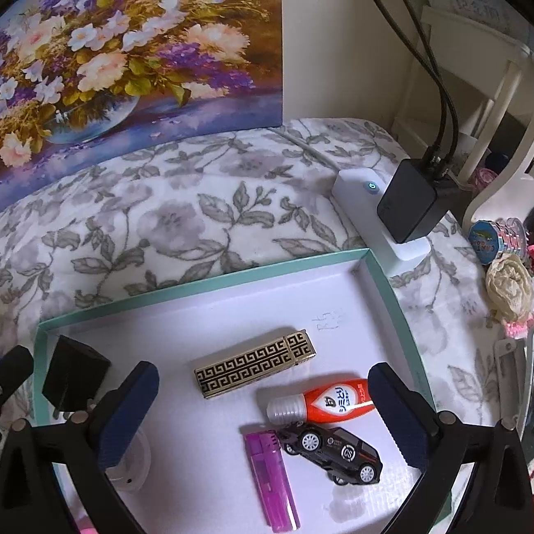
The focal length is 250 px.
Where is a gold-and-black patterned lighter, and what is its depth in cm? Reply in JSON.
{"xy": [256, 370], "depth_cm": 15.9}
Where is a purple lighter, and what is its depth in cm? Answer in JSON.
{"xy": [271, 477], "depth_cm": 13.1}
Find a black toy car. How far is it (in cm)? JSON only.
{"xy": [334, 452], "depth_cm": 12.1}
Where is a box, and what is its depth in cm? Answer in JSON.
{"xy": [215, 283], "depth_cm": 17.8}
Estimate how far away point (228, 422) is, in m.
0.156
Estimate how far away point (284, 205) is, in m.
0.244
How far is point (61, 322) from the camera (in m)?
0.163
